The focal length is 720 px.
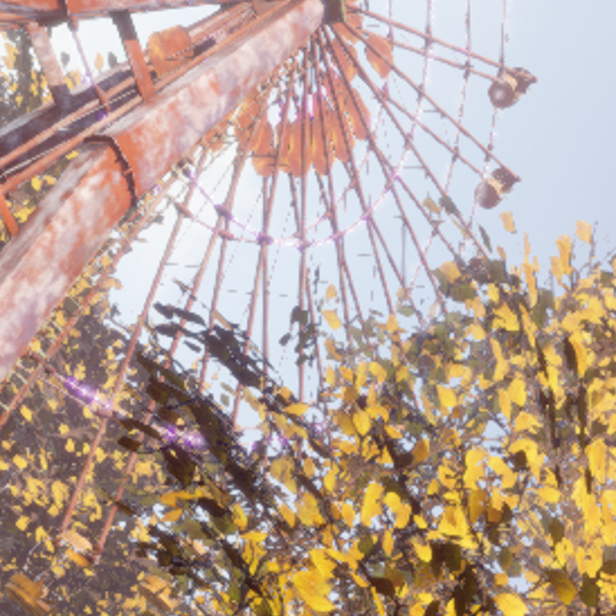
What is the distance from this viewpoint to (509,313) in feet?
50.4

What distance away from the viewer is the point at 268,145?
30437 mm

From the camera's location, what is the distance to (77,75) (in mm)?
54199

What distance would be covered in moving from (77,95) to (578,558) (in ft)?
70.6

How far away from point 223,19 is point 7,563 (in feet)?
102

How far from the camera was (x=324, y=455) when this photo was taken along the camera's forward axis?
10.9 m

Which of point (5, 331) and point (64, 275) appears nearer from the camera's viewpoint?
point (5, 331)

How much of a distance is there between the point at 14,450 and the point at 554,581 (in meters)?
35.0

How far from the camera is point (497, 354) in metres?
11.7

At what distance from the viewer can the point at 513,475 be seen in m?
9.58

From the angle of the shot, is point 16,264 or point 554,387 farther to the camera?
point 16,264

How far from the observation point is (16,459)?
3815 cm

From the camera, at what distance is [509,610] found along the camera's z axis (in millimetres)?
9910

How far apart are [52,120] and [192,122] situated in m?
5.48

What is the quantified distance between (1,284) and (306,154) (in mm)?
15256

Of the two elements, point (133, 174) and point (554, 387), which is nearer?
point (554, 387)

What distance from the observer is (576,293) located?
1505cm

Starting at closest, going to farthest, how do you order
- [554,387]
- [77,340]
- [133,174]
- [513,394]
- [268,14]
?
[554,387], [513,394], [133,174], [268,14], [77,340]

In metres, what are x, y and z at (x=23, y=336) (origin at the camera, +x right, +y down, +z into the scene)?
(-6.52, 0.83, 17.18)

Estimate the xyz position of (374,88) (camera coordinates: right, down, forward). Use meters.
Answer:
(2.88, -8.60, 32.30)

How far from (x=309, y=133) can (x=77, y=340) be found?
33266mm

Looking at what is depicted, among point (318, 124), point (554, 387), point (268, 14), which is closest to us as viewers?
point (554, 387)

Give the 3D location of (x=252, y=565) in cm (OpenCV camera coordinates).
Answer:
(-89, 426, 1127)
